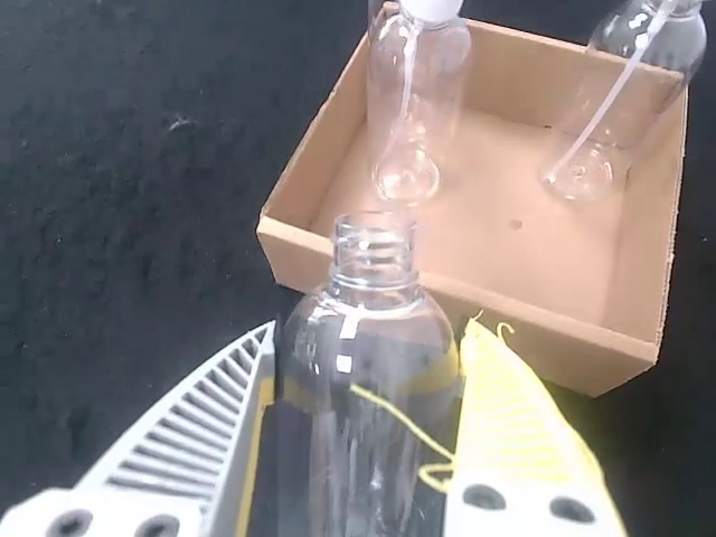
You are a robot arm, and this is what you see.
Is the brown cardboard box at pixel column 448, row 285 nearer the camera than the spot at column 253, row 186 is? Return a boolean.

true

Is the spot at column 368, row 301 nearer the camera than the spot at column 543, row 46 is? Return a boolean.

true

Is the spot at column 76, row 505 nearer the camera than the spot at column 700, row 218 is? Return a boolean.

true

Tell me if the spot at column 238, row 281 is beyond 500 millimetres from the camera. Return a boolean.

false

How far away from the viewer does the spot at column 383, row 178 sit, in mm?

284

